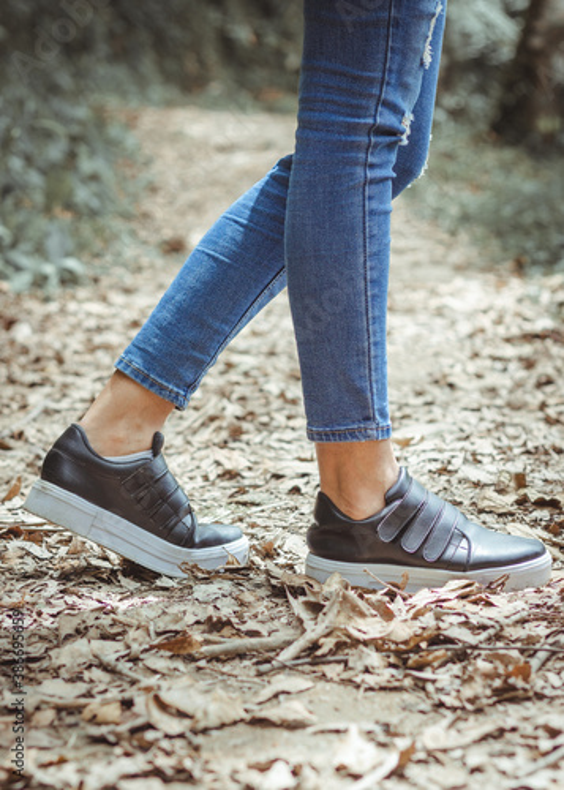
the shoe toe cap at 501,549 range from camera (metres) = 1.35
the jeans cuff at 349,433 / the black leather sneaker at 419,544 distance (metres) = 0.16
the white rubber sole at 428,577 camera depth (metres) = 1.35
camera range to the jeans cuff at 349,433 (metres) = 1.28
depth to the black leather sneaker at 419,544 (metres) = 1.34
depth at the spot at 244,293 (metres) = 1.35
